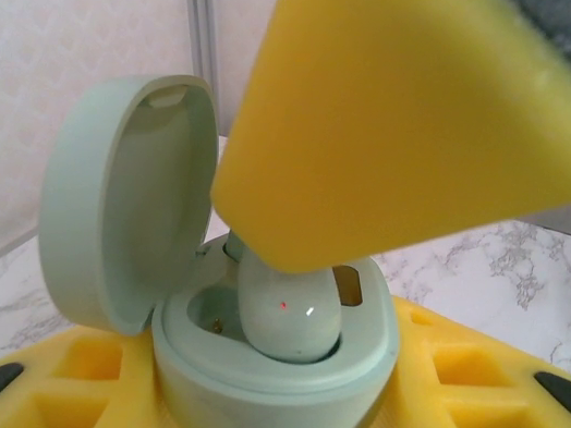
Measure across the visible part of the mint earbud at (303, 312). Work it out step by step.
Real size ~ 1.5 cm
Opposite edges: (239, 299), (341, 321)
Apparent size = sqrt((341 - 239)**2 + (321 - 299)**2) = 104 px
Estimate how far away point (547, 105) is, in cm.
3.1
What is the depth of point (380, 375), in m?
0.056
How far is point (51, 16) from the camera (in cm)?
54.9
